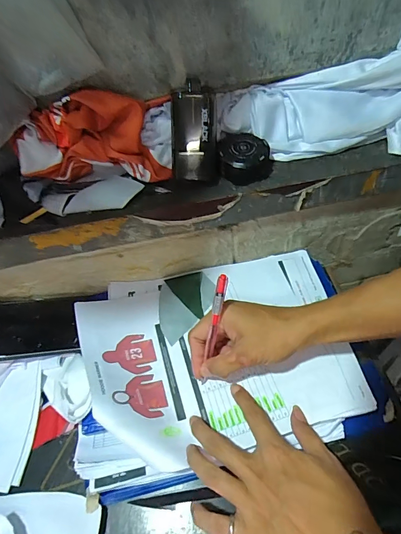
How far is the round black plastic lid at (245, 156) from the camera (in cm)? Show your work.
Edges: (219, 161), (272, 161)
Actual size parallel to the image plane ≈ 5.9 cm
Size in the image = 272 - 219 = 53 px
Focal length ≈ 350 px
Distance from the camera = focal length · actual size / size in the image = 350 · 5.9 / 53 = 39.0 cm
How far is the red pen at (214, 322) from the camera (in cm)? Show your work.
Edges: (223, 274), (205, 361)
Actual size parallel to the image plane ≈ 9.6 cm
Size in the image = √((223 - 205)² + (361 - 274)²) = 89 px
Distance from the camera = focal length · actual size / size in the image = 350 · 9.6 / 89 = 37.8 cm
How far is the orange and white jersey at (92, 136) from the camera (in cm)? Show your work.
Edges: (13, 148), (170, 148)
Actual size parallel to the image plane ≈ 16.6 cm
Size in the image = 170 - 13 = 157 px
Distance from the camera = focal length · actual size / size in the image = 350 · 16.6 / 157 = 37.0 cm
